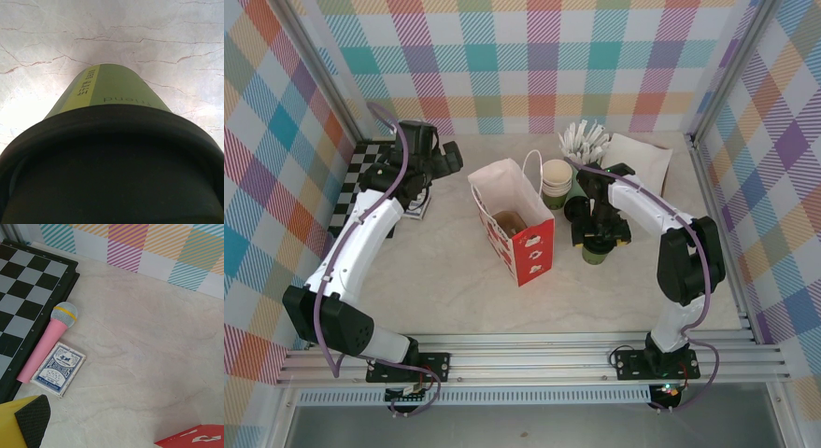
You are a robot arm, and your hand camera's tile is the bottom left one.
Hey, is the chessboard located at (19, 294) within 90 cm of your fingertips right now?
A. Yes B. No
A
